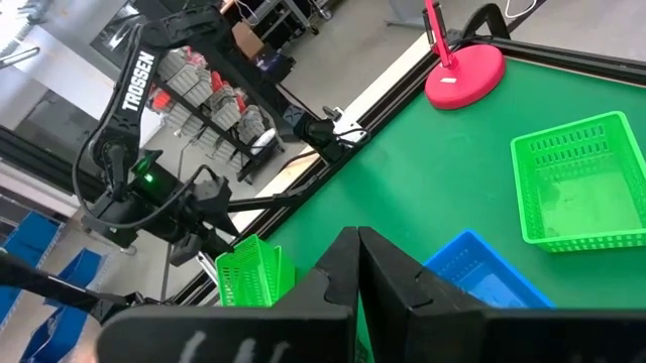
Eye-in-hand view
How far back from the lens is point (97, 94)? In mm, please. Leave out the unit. 4167
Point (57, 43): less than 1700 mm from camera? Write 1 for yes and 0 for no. 0
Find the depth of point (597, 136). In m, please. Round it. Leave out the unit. 0.37
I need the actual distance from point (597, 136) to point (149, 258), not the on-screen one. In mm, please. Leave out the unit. 3552
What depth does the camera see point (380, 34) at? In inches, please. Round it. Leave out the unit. 108
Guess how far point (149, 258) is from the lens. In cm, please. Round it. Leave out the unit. 318
